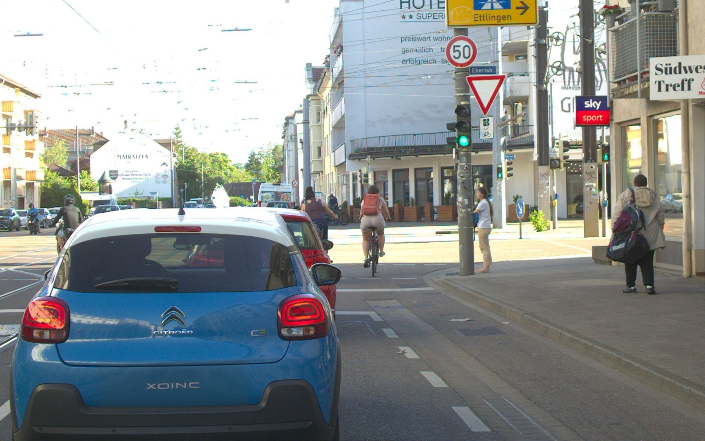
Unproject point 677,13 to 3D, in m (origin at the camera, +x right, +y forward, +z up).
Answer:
(4.95, 19.03, 3.05)

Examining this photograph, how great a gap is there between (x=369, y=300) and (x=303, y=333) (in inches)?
528

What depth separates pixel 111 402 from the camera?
601cm

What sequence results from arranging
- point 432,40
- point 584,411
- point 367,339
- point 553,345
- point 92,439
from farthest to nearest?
point 432,40 > point 367,339 > point 553,345 > point 584,411 > point 92,439

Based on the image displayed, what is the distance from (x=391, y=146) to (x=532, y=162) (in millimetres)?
9876

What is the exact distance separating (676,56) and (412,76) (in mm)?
55221

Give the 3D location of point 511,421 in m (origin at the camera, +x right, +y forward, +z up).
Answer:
(1.16, 9.00, -1.46)

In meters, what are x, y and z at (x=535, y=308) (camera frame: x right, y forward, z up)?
(2.33, 15.85, -1.16)

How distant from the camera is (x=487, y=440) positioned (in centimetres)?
816

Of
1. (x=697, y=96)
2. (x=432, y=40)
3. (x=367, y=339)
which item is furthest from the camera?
(x=432, y=40)

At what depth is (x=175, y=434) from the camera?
604 centimetres

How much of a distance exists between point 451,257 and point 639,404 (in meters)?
21.2

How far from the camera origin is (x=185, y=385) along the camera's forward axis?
238 inches

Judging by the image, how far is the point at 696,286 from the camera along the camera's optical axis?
17830 millimetres

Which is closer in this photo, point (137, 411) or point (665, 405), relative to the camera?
point (137, 411)

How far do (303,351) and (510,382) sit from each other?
482 cm

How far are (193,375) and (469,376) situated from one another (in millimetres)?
5519

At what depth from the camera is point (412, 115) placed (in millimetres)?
73978

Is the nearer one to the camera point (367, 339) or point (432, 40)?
point (367, 339)

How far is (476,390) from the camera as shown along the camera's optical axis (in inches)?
407

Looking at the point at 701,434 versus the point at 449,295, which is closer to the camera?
the point at 701,434

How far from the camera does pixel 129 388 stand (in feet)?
19.9

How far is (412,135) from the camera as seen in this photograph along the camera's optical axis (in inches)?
2915
